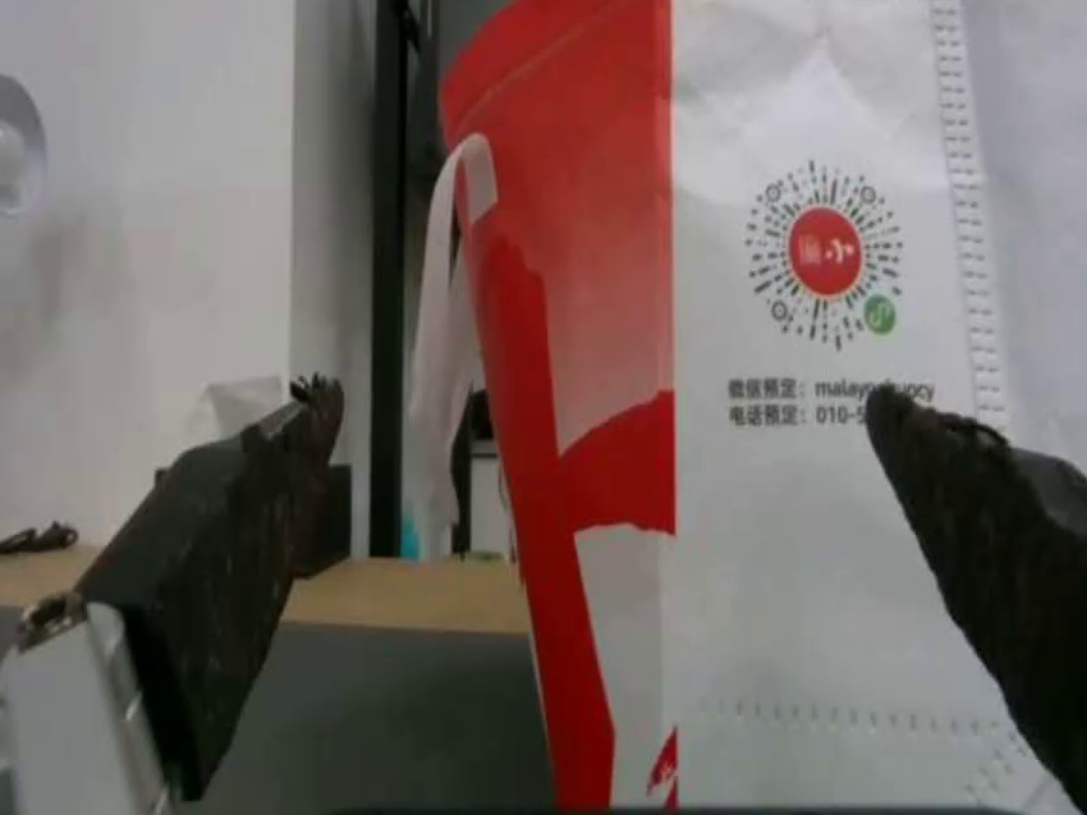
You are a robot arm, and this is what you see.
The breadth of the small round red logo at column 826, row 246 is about 2.1cm.
